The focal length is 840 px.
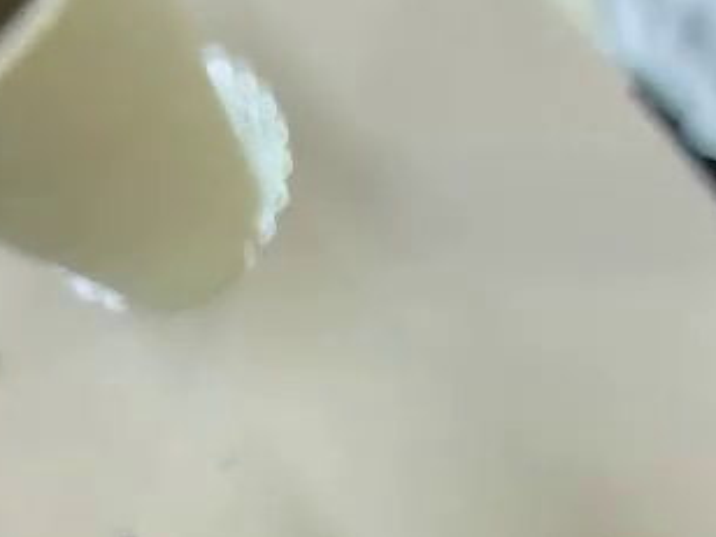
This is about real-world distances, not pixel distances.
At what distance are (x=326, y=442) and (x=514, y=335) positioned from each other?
0.217ft

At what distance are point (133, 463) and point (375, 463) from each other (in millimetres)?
78

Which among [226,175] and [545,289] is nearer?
[226,175]

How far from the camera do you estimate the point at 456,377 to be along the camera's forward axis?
0.833ft

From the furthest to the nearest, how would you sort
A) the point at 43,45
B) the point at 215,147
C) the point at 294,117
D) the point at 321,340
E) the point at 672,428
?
the point at 294,117, the point at 321,340, the point at 672,428, the point at 215,147, the point at 43,45

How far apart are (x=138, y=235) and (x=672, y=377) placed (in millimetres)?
162

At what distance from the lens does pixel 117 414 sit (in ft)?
0.87

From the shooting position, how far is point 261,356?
26.4 centimetres

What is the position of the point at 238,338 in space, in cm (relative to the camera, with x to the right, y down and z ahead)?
(-3.8, 2.2, 26.6)

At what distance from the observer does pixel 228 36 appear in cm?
29.7

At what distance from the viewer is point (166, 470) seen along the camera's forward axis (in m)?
0.26

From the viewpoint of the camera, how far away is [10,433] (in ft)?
0.88

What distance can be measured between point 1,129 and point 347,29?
184 millimetres

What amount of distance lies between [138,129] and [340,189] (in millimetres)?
120

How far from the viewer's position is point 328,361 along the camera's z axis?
0.26 m

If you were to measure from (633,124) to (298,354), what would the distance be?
0.13 m

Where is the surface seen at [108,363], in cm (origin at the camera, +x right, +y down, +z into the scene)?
(-8.3, 3.1, 27.0)

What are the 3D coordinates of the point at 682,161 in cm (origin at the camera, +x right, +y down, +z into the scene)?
(10.6, -3.6, 26.3)

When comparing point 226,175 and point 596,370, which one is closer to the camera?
point 226,175

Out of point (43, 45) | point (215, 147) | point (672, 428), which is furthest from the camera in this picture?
point (672, 428)

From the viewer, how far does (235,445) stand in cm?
25.7

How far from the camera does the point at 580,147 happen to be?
10.58 inches

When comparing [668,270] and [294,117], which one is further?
[294,117]
